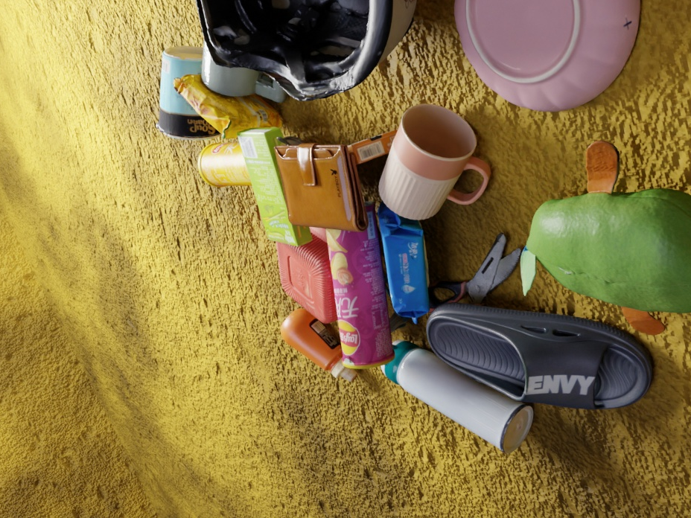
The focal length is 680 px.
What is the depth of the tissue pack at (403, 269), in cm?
84.9
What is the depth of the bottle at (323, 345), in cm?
113.0
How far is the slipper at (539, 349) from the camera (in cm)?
76.2
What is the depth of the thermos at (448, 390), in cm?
92.0
